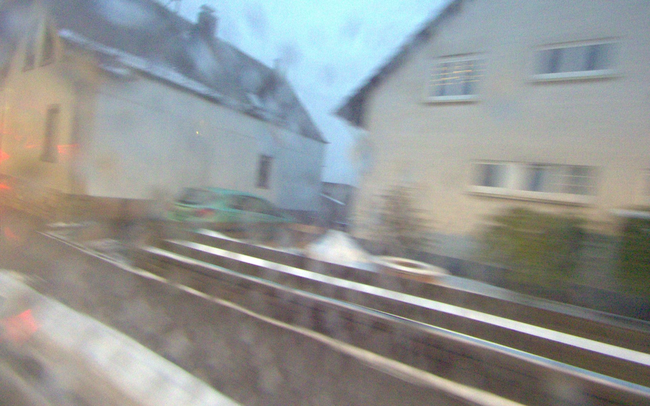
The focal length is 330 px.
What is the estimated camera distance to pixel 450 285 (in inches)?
269

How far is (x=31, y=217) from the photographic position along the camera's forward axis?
10.7 meters

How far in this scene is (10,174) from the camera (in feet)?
41.5

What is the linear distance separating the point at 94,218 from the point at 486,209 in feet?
35.9

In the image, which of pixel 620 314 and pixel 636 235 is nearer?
pixel 636 235

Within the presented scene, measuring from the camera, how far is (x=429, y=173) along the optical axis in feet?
30.1

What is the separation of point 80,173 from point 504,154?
11.4 m

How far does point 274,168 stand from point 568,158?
11545mm

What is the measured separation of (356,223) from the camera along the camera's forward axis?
407 inches

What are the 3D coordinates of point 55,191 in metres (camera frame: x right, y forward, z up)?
(-8.03, 9.90, 0.59)

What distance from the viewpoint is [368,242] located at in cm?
829

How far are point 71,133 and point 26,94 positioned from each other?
492cm

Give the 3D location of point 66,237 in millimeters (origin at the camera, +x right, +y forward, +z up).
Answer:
(-6174, 7921, -567)

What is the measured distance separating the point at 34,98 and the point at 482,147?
14.4 meters

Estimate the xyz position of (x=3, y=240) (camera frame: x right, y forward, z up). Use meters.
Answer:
(-6.81, 7.06, -0.57)

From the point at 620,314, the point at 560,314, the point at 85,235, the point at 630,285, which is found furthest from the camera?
the point at 85,235

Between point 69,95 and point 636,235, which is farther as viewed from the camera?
point 69,95

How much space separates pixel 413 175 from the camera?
940cm

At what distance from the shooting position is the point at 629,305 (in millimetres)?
6813

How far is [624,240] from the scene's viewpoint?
4.96 m

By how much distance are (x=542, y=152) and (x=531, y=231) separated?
2544mm

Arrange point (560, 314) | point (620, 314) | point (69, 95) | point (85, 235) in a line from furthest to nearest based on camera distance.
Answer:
point (69, 95), point (85, 235), point (620, 314), point (560, 314)

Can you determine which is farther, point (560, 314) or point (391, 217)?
point (391, 217)
